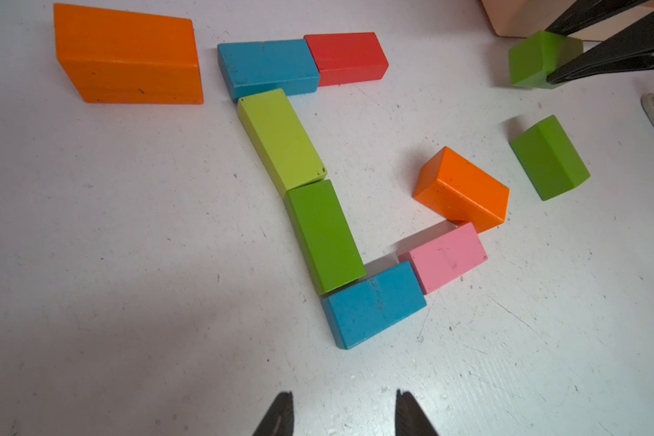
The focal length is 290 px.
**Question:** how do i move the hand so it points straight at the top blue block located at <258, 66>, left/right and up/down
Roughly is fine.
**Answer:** Left by 52 millimeters, up by 98 millimeters.

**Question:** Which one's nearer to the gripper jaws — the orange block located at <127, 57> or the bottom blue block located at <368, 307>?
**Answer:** The bottom blue block.

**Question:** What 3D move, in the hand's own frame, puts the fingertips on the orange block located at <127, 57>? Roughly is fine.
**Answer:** Left by 104 millimeters, up by 100 millimeters, forward by 102 millimeters.

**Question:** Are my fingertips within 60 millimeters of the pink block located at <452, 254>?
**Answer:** No.

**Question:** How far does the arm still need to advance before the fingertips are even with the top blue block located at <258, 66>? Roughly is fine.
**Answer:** 147 millimeters.

